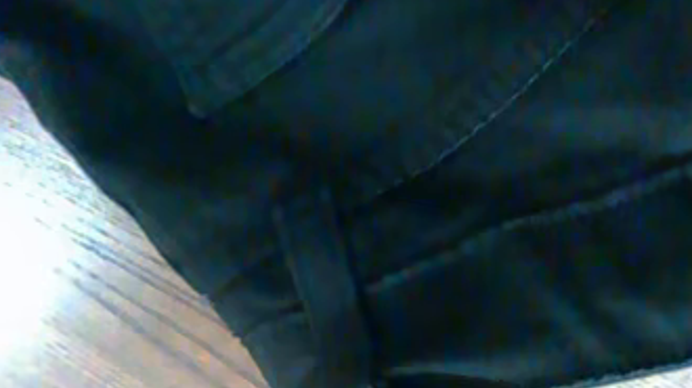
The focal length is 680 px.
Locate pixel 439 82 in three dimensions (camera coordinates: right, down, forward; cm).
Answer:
(2.7, -3.2, 20.0)

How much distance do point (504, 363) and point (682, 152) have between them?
0.077 meters

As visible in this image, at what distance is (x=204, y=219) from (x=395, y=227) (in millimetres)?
62

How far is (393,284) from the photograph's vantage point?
205 millimetres

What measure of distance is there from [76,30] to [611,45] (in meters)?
0.169

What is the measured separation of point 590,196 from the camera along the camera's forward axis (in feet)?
0.627

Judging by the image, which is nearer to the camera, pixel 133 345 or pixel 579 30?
pixel 579 30

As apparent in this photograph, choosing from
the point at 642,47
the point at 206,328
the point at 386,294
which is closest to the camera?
the point at 642,47

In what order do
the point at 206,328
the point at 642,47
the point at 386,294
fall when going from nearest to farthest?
the point at 642,47 < the point at 386,294 < the point at 206,328

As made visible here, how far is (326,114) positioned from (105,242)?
4.05 inches

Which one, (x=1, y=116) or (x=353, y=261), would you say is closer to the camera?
(x=353, y=261)

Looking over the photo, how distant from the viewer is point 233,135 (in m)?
0.220

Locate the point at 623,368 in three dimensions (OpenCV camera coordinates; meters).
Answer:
(0.078, 0.049, 0.185)

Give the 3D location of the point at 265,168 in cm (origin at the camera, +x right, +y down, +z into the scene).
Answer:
(-2.5, -0.8, 21.7)

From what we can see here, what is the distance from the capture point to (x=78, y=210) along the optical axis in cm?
25.7

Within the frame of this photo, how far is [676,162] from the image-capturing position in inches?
7.27

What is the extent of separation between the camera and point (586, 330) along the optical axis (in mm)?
188

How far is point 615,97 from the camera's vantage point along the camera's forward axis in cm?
18.7

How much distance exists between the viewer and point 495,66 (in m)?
0.195

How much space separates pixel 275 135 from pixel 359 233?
0.041 m

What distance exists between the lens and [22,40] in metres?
0.232

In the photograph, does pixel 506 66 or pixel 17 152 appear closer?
pixel 506 66

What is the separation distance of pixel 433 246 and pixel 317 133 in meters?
0.050
